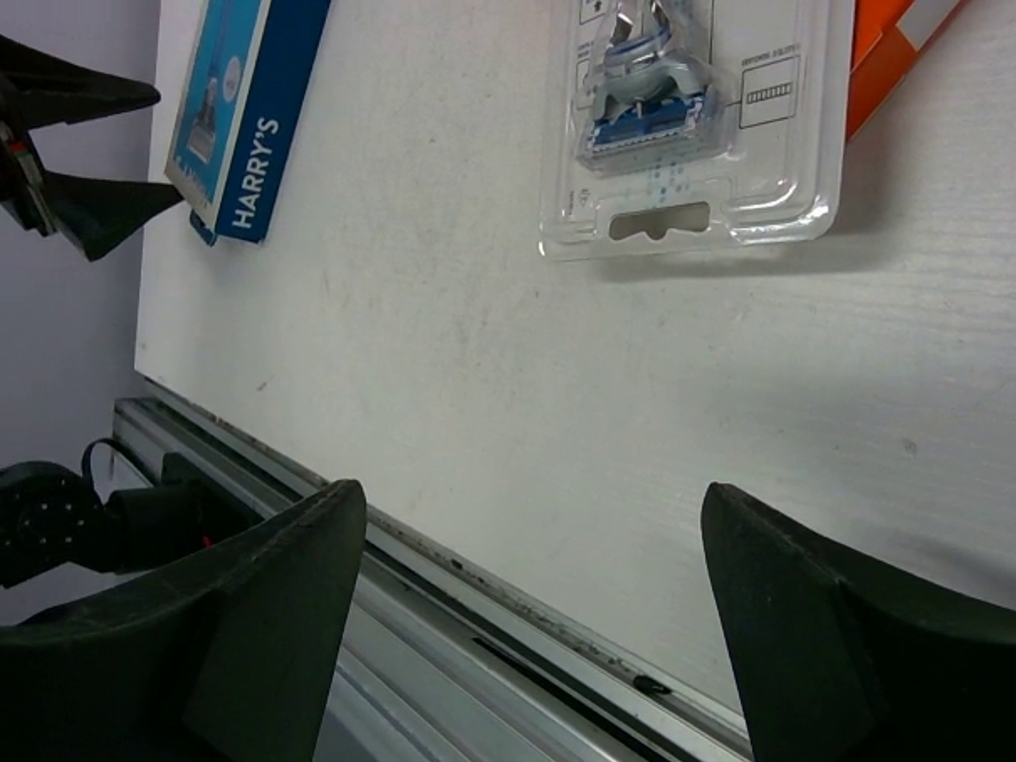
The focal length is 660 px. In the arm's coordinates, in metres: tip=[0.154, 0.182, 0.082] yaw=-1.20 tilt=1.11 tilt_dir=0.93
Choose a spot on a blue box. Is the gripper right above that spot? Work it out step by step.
Blue box: at (256, 51)
Going straight down, the gripper lands at: (723, 459)
Gap right in the picture ≈ -0.297 m
Gap up in the picture ≈ 0.228 m
Picture right, in the arm's axes = (cos(yaw), sin(yaw)) = (cos(-1.20), sin(-1.20)) = (0.362, -0.932)
Picture up, in the arm's axes = (-sin(yaw), cos(yaw)) = (0.932, 0.362)
Move = gap right × picture right + gap up × picture up = -0.297 × (0.362, -0.932) + 0.228 × (0.932, 0.362) = (0.105, 0.359) m
Goal = tip + move = (0.154, 0.182) + (0.105, 0.359) = (0.259, 0.541) m
Length of the move = √(0.105² + 0.359²) = 0.374 m
Lined up (within 0.02 m)? 0.374 ≥ 0.02, so no
